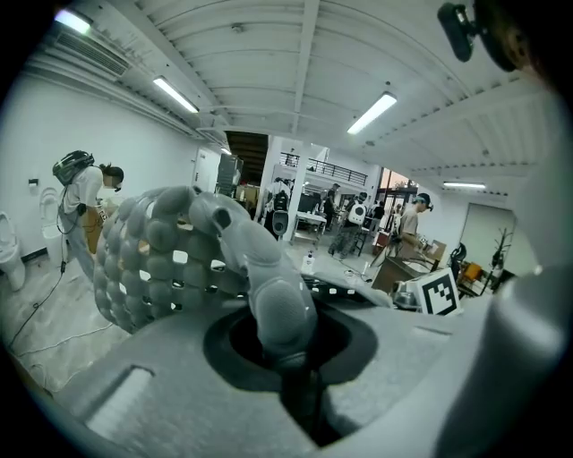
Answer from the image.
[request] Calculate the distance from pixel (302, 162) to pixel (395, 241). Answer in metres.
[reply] approximately 2.496 m
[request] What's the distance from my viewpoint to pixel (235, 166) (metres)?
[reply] approximately 3.248 m
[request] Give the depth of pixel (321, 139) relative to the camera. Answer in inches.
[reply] approximately 114.4 in
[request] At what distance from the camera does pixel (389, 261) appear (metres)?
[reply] approximately 1.261 m
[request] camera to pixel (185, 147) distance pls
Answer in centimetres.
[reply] approximately 309.7 cm
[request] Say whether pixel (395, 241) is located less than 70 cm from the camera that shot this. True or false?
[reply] false
